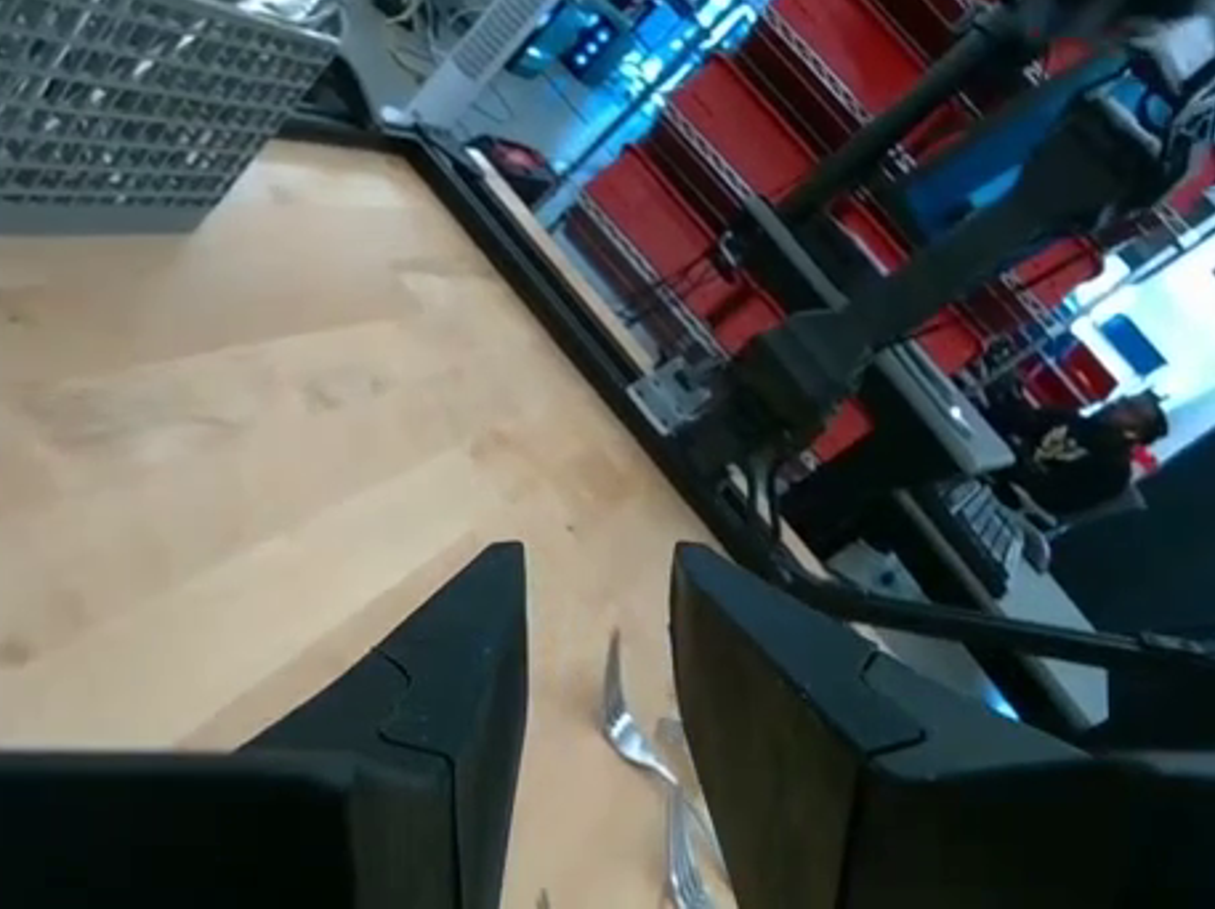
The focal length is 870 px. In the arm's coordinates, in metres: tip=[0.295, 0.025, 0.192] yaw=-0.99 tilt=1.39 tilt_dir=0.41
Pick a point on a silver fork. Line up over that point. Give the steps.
Silver fork: at (634, 748)
Spot straight below the gripper: below the picture
Gap right in the picture ≈ 0.243 m
Gap up in the picture ≈ 0.199 m
Picture right, in the arm's axes = (cos(yaw), sin(yaw)) = (cos(-0.99), sin(-0.99)) = (0.549, -0.836)
Picture up, in the arm's axes = (-sin(yaw), cos(yaw)) = (0.836, 0.549)
Move = gap right × picture right + gap up × picture up = 0.243 × (0.549, -0.836) + 0.199 × (0.836, 0.549) = (0.300, -0.094) m
Target = tip + move = (0.295, 0.025) + (0.300, -0.094) = (0.595, -0.069) m
Length of the move = √(0.300² + (-0.094)²) = 0.314 m
Already lined up (within 0.02 m)? 0.314 ≥ 0.02, so no
